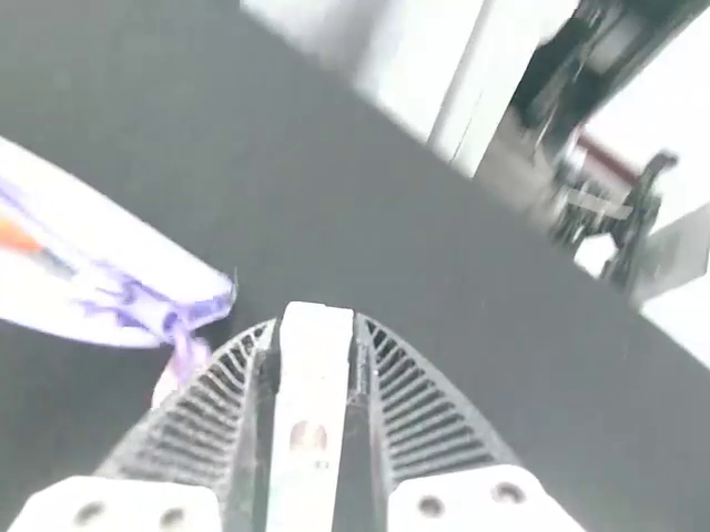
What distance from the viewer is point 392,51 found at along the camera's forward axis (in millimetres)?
578

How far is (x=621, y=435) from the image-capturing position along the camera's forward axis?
0.374 meters

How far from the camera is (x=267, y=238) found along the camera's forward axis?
364 millimetres

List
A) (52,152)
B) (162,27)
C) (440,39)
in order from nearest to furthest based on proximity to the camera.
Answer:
(52,152)
(162,27)
(440,39)

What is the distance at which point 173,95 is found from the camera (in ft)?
1.315

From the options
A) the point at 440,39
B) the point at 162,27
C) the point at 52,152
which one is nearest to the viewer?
the point at 52,152

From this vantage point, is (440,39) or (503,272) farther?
(440,39)

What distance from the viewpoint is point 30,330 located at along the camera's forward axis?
289mm

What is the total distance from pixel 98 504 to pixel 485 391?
1.047ft

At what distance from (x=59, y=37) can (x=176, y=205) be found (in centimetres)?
17.7

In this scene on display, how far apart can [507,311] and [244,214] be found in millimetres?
217

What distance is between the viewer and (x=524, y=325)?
0.396 metres

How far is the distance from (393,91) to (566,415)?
0.406 metres

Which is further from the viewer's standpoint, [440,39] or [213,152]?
[440,39]

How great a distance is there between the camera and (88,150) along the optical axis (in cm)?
35.5

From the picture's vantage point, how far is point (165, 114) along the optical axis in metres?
0.390

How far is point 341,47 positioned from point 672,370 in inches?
18.65

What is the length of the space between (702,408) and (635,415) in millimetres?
73

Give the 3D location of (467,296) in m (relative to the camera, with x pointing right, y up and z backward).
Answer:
(0.093, -0.028, -0.393)

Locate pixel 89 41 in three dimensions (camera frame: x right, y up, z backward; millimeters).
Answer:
(-206, 175, -401)

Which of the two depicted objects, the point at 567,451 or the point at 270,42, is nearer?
the point at 567,451

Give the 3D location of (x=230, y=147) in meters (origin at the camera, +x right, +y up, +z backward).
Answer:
(-0.093, 0.088, -0.393)

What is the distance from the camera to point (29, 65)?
0.374 m
